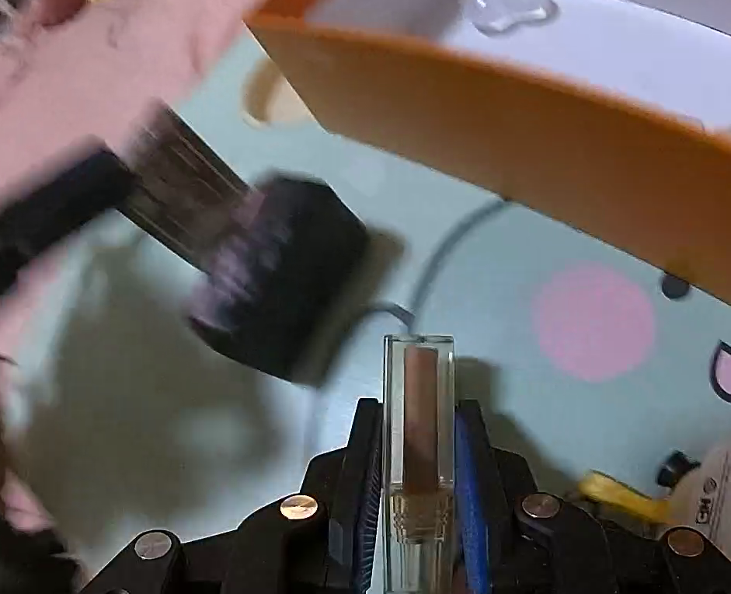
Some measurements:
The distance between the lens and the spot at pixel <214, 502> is 14.8 centimetres.
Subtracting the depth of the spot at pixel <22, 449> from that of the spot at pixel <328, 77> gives -5.7 centimetres.
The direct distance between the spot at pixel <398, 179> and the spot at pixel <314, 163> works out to 3.8 centimetres.
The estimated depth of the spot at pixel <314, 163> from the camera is 18.5 centimetres.
